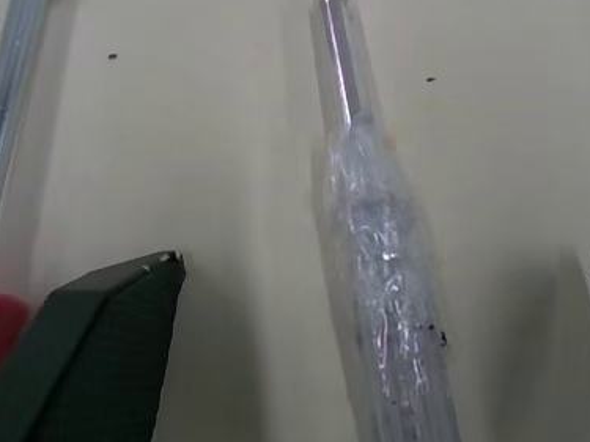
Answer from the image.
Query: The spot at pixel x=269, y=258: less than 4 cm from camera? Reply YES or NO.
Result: NO.
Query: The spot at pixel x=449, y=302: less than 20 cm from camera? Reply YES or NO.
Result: YES.
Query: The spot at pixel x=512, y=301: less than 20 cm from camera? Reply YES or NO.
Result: YES.
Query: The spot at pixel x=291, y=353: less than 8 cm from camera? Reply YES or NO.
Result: NO.
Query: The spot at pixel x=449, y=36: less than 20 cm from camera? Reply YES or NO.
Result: YES.
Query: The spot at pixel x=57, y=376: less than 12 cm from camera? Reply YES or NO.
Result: YES.
